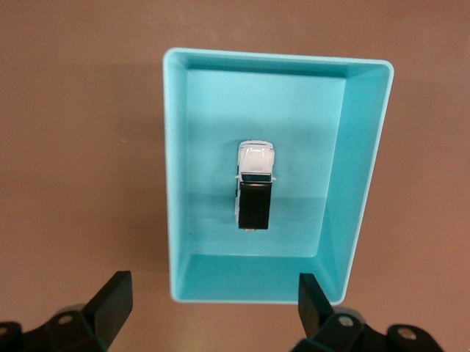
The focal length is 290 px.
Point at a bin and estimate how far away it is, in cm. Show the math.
Position in the image: (360, 176)
Edges: (166, 175), (371, 178)
Size in pixels = √((371 - 166)² + (178 - 175)²) = 205 px
True size ≈ 24.0 cm
Depth = focal length · true size / size in pixels = 290 · 24.0 / 205 = 34.0 cm
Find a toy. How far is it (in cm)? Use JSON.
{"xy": [255, 185], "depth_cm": 37.9}
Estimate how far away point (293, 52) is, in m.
0.378
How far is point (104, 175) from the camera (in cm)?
42.7
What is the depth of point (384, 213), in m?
0.463
